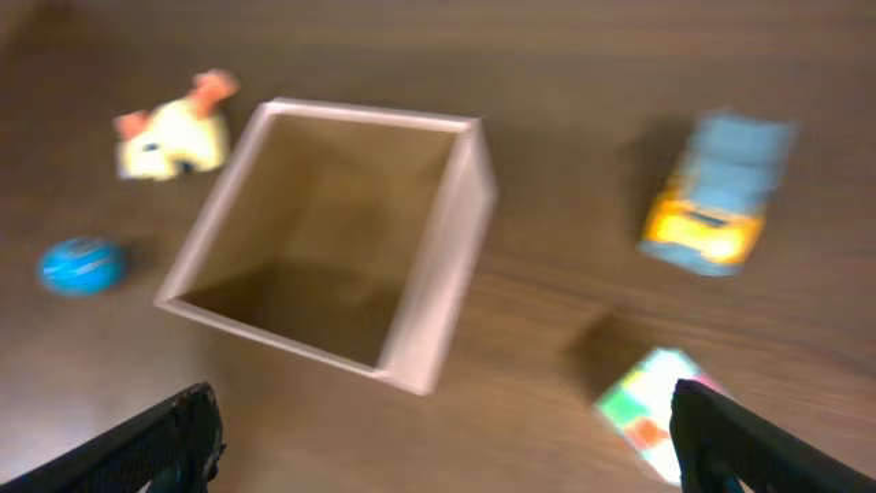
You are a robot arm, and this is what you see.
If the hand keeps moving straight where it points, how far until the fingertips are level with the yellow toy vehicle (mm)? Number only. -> 210
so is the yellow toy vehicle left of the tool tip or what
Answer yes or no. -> no
